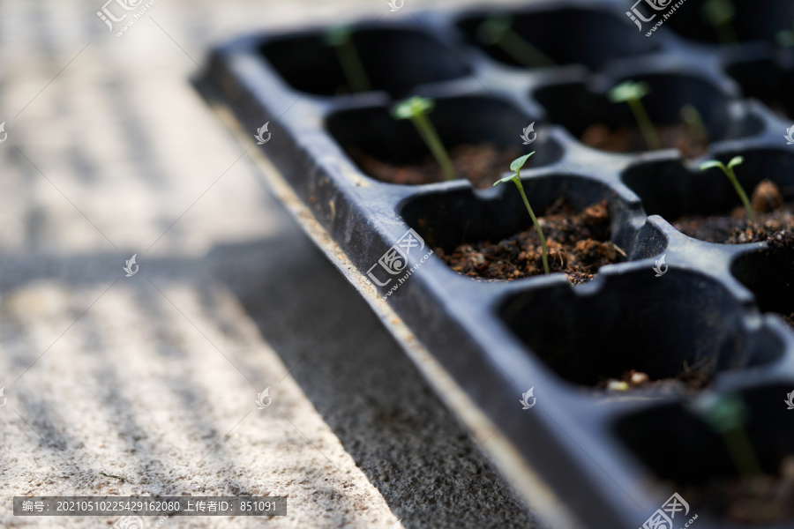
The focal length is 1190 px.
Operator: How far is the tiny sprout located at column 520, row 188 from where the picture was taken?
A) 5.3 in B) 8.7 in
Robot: B
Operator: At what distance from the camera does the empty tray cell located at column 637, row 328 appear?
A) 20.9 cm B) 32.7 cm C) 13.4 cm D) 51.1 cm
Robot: A
